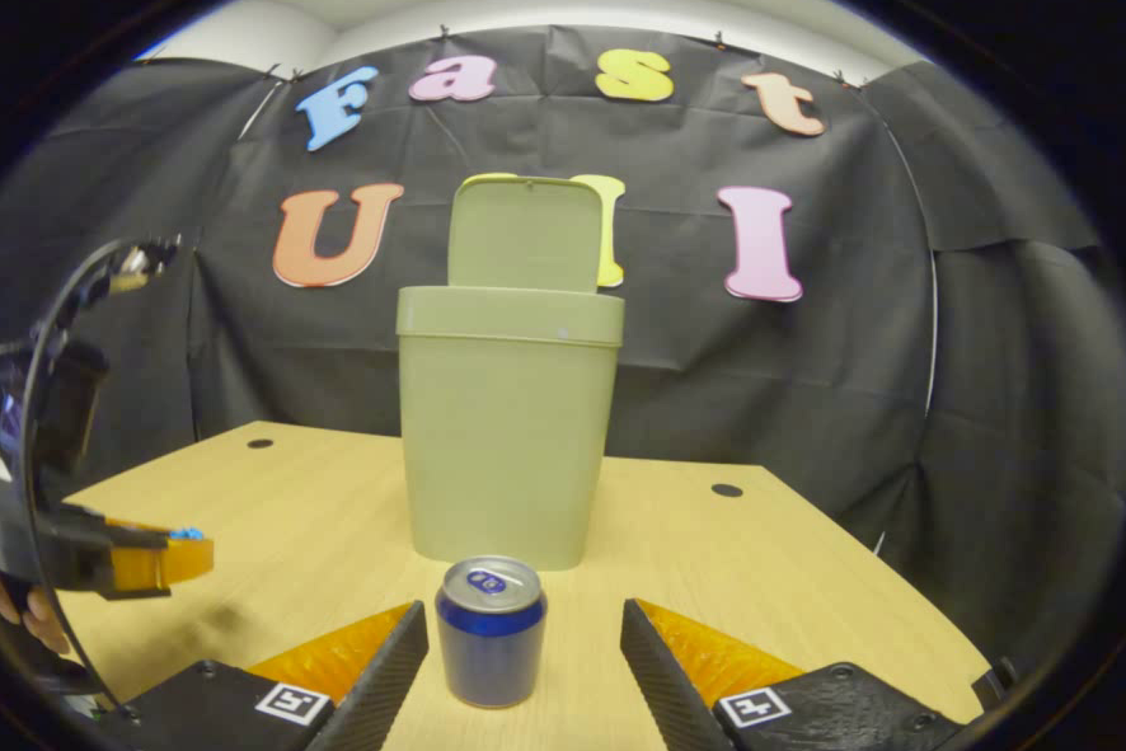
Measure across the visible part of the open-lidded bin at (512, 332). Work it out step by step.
True span ≈ 18.9 cm
Opposite edges: (399, 361), (613, 379)
Span in pixels = √((613 − 399)² + (379 − 361)²) = 215 px
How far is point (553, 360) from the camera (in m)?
0.33
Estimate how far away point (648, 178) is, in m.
0.68
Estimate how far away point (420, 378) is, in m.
0.34
